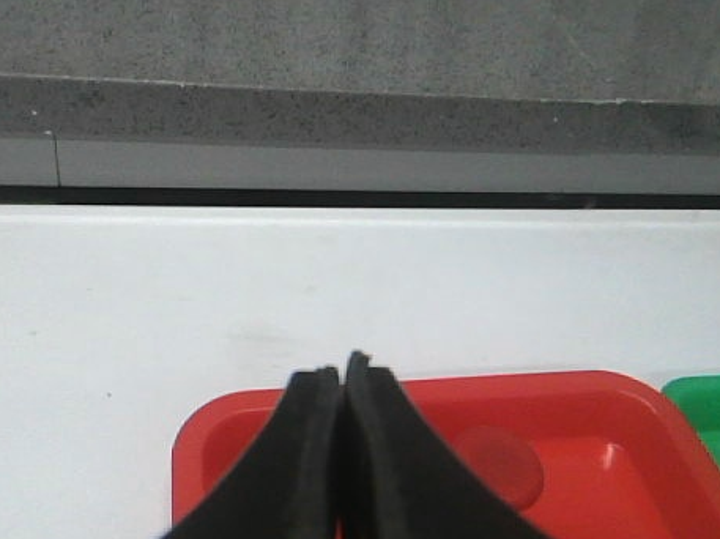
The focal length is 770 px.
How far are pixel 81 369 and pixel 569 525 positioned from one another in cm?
26.9

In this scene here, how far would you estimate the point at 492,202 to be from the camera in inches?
23.71

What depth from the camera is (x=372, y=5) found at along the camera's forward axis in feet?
1.998

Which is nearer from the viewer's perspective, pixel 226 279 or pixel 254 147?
pixel 226 279

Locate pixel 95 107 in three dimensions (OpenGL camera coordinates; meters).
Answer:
(-0.165, 0.101, -0.477)

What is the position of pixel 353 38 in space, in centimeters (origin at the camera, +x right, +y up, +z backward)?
(-0.5, 16.8, -55.7)

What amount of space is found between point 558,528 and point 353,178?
0.914 feet

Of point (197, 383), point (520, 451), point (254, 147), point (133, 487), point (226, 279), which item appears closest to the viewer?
point (520, 451)

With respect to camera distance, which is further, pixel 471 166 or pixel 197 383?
pixel 471 166

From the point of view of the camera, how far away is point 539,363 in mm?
474

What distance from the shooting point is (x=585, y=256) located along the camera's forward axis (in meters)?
0.560

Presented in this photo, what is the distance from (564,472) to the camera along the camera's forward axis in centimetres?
41.9

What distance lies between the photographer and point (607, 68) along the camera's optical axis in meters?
0.573

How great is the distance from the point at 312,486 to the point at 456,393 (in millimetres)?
330

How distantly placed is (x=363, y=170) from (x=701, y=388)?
0.858 ft

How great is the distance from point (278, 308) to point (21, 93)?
0.203m

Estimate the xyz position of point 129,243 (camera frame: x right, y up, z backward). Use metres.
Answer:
(-0.151, 0.017, -0.505)

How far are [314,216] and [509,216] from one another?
0.489 feet

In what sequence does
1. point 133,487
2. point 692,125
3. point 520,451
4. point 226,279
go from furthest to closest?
1. point 692,125
2. point 226,279
3. point 133,487
4. point 520,451

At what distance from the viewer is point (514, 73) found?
1.801 feet

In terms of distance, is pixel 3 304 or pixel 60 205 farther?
pixel 60 205

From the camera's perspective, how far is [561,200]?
611 mm

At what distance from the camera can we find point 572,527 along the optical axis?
39.6cm
